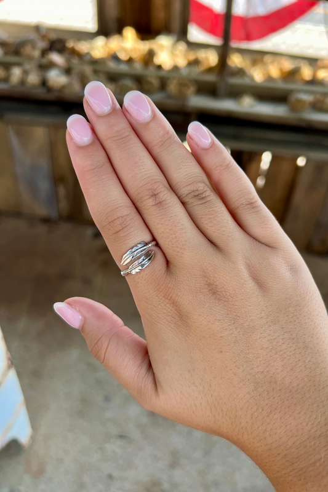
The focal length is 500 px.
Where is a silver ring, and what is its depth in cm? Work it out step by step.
Position in the image: (135, 254)
Edge pixels: (121, 274), (155, 241)
Size in pixels = √((155 - 121)² + (274 - 241)²) = 47 px
Physical size ≈ 2.0 cm
Distance = focal length · physical size / size in pixels = 500 · 2.0 / 47 = 21.3 cm
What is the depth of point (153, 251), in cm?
21.2
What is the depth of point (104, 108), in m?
0.209
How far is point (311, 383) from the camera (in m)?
0.197
